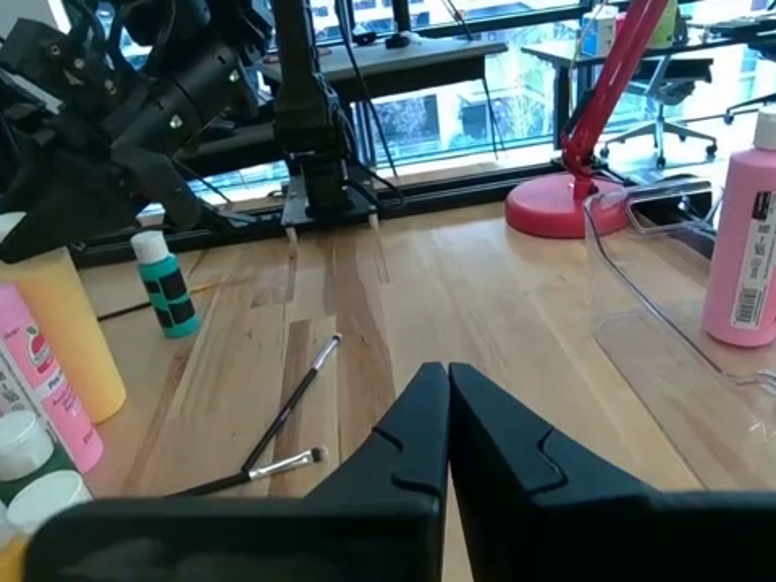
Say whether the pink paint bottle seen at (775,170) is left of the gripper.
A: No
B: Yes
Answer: A
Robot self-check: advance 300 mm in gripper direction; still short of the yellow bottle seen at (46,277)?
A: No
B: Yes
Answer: A
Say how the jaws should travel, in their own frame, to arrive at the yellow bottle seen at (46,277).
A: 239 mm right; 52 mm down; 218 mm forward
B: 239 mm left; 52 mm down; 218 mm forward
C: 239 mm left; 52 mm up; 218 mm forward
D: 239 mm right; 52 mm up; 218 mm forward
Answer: B
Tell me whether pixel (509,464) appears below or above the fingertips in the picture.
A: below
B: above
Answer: A
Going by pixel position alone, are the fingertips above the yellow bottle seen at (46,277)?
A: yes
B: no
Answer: B
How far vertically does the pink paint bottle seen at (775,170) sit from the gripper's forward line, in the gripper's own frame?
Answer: 13 mm up
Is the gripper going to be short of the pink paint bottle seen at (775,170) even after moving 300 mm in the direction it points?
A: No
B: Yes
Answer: A
